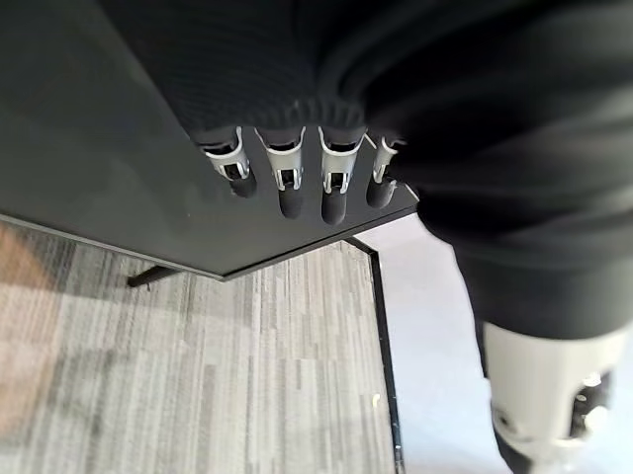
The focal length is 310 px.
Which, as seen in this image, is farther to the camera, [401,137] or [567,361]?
[567,361]

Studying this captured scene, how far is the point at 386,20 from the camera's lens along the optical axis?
6.8cm

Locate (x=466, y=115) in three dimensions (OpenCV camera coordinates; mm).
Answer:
(35, -34, 76)

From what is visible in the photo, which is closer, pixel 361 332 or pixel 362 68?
pixel 362 68

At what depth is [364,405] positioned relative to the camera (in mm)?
1144

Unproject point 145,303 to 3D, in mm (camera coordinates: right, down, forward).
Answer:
(-375, 105, 656)

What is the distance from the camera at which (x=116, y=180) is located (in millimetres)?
288

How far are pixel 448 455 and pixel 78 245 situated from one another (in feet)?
4.567

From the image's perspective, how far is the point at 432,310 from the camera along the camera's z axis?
4.581ft

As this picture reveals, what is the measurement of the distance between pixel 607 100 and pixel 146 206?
36.0cm

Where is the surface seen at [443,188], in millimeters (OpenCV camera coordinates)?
(36, -20, 92)

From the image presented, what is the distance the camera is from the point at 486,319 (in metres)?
0.130

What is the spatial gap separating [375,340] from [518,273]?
1305mm

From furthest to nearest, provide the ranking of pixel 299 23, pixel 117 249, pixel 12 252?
pixel 12 252, pixel 117 249, pixel 299 23

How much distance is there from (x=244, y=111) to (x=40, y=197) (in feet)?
1.043

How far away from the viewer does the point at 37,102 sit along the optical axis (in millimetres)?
209

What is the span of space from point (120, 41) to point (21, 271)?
20.93 inches

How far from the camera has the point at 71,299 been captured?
1.824 ft

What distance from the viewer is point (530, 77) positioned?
6.4 centimetres

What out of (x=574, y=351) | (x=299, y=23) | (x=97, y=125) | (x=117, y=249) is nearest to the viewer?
(x=299, y=23)

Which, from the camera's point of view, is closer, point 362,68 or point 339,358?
point 362,68

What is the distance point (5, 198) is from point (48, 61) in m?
0.193

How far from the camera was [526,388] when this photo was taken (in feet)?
0.472
